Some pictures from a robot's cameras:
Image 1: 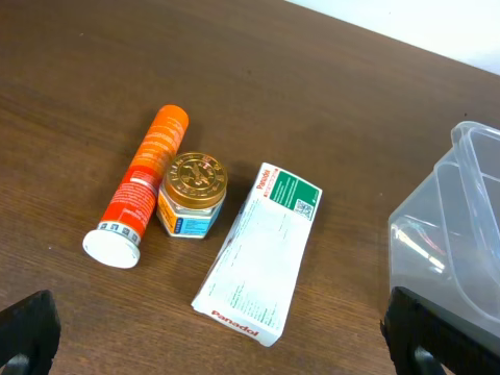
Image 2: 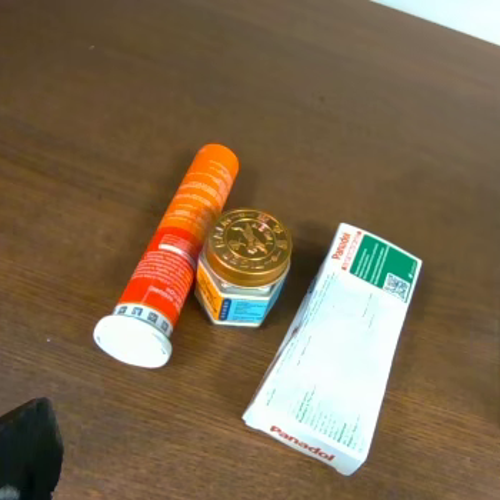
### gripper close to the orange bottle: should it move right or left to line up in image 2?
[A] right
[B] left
B

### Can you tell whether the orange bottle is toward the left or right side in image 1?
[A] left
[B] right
A

